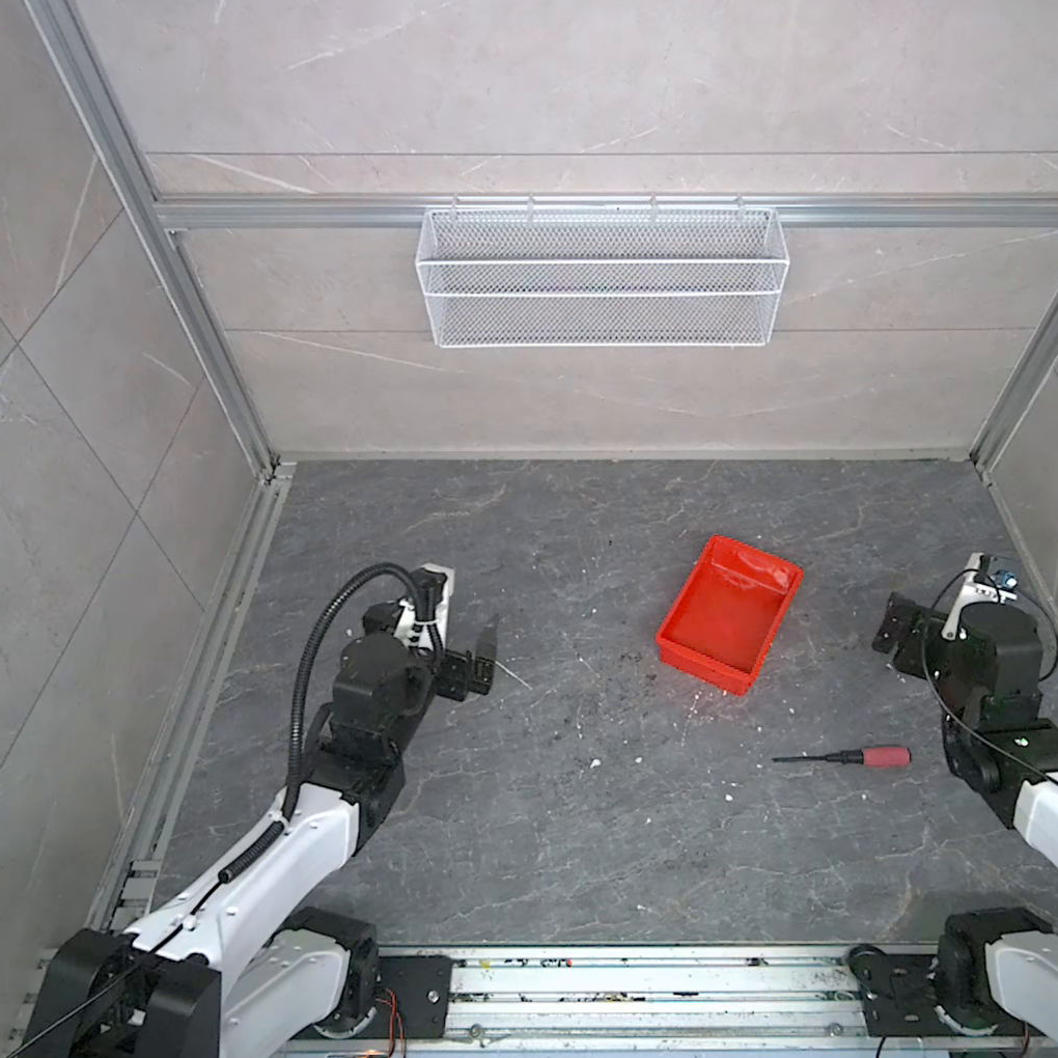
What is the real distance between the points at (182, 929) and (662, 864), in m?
0.520
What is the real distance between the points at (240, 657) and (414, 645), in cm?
41.8
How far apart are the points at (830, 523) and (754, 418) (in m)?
0.207
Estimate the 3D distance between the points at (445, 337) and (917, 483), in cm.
76.7
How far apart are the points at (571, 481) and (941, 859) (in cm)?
71.1
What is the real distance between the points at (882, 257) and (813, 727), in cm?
62.1
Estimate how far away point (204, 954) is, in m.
0.439
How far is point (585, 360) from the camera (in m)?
1.130
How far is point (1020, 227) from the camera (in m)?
0.978
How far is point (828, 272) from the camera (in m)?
1.018
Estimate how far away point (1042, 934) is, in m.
0.644
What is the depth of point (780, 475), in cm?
121.8
